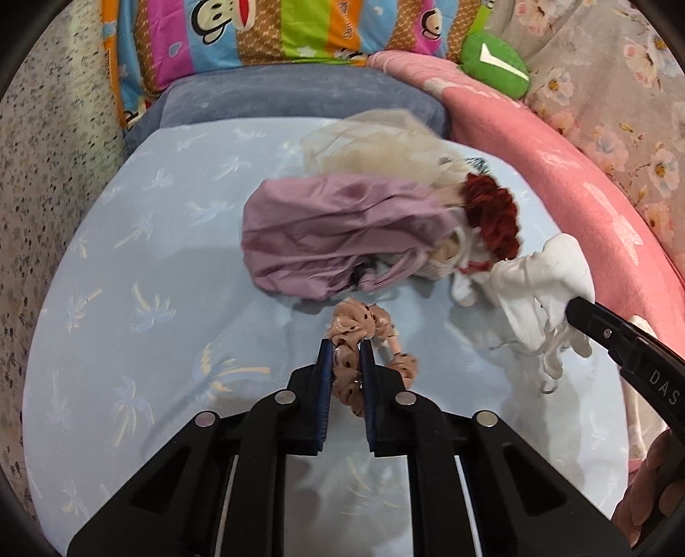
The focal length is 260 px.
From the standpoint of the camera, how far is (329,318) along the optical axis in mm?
180

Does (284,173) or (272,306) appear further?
(284,173)

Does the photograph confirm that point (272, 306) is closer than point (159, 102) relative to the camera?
Yes

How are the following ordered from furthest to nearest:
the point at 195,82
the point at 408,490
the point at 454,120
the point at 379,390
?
the point at 454,120 → the point at 195,82 → the point at 408,490 → the point at 379,390

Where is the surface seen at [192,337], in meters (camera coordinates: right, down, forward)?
(-0.106, 0.039, 0.153)

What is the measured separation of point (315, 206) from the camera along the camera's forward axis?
132 millimetres

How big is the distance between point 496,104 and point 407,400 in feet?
2.762

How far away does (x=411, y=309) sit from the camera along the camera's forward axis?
19.4cm

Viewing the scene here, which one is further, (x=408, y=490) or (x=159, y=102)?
(x=159, y=102)

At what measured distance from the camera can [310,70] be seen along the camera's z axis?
593mm

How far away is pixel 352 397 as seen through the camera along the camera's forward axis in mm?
119

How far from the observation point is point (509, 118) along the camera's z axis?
0.495m

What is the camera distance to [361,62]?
0.721 meters

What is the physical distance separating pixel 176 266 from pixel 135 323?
0.190 ft

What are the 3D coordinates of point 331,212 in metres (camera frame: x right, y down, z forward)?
(-0.009, -0.035, 0.132)

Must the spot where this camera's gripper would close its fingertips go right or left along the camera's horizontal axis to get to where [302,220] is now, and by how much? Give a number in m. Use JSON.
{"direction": "left", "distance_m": 0.025}

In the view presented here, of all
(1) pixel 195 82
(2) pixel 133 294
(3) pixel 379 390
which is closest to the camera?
(3) pixel 379 390

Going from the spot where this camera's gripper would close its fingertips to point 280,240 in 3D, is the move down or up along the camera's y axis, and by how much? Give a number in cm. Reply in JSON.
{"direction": "up", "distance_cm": 6.0}

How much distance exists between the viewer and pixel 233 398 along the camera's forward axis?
13.8cm

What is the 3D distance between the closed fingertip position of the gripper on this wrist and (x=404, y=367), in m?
0.035

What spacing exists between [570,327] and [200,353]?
0.245m

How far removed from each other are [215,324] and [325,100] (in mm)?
500

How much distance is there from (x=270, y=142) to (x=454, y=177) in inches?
9.11

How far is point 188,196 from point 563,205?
0.615 m

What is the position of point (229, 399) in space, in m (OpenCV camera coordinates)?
(-0.073, 0.073, 0.137)

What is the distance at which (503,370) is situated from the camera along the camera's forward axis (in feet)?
0.574

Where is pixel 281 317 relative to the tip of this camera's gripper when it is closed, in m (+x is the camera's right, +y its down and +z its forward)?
(-0.045, -0.010, 0.043)
